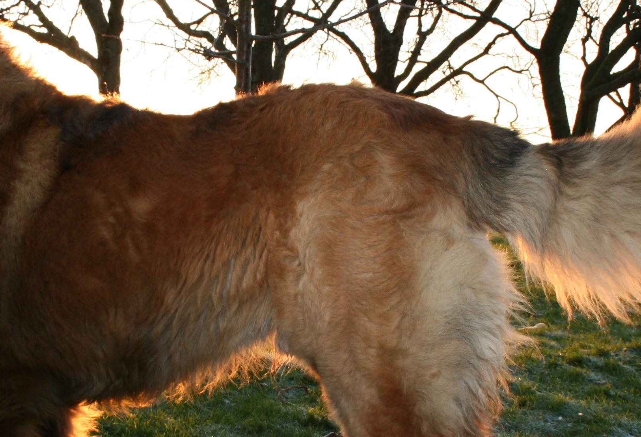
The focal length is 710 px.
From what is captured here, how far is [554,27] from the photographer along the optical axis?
10612 mm

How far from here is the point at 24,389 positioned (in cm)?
230

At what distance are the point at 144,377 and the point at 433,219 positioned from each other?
1091mm

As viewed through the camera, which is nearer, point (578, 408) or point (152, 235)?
point (152, 235)

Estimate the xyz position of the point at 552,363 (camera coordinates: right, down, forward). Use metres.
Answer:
(1.81, 1.14, 5.60)

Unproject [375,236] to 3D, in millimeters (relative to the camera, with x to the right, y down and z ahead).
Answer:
(161, 56, 2124)

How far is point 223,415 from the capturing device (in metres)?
4.03

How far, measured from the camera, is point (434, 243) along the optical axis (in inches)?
84.7

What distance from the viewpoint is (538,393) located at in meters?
4.88

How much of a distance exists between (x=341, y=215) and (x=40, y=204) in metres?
1.01

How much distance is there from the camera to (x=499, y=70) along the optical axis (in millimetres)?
12614

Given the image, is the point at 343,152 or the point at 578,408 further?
the point at 578,408

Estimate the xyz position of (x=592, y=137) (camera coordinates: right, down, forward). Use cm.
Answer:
(89, -26, 243)

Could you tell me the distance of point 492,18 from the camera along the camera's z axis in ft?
36.3

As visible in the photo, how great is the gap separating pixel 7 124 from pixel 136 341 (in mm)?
918

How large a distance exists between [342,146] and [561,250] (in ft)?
2.52

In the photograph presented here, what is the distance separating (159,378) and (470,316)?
1.04 metres

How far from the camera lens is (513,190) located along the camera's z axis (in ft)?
7.44

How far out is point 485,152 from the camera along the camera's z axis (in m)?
2.32

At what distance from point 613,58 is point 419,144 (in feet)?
30.1
